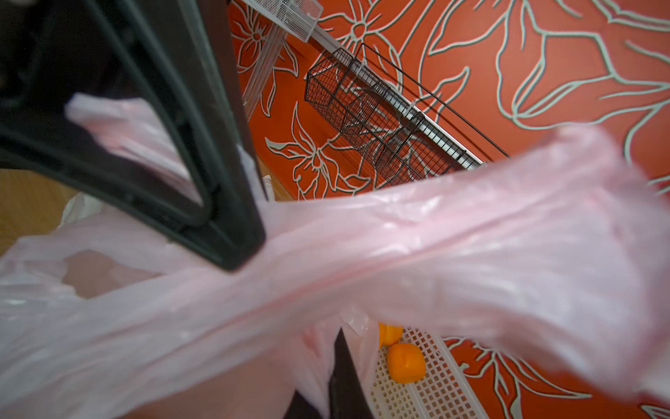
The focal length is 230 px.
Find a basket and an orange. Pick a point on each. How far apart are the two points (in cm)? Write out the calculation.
Basket: at (438, 397), depth ≈ 46.5 cm
Orange: at (406, 361), depth ≈ 45.0 cm
Offset across the image ≈ 10.4 cm
Depth offset = 46.5 - 45.0 = 1.5 cm
Distance = sqrt(offset across the image^2 + depth offset^2) = sqrt(10.4^2 + 1.5^2) = 10.5 cm
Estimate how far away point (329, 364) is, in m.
0.072
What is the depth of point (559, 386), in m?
0.524
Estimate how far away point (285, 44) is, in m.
0.715
